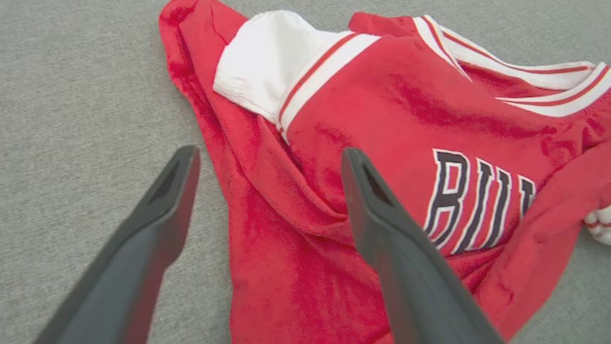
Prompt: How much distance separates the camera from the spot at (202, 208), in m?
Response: Somewhere near 0.188 metres.

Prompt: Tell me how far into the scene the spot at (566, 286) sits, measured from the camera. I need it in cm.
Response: 22.5 centimetres from the camera.

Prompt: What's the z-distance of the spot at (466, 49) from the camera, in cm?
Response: About 27.8 centimetres from the camera.

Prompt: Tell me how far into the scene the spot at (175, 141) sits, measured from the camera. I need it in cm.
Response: Estimated at 20.3 centimetres.

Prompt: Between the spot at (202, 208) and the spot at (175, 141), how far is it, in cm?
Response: My estimate is 4.6 centimetres.

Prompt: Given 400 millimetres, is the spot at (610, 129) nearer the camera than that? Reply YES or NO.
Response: YES.

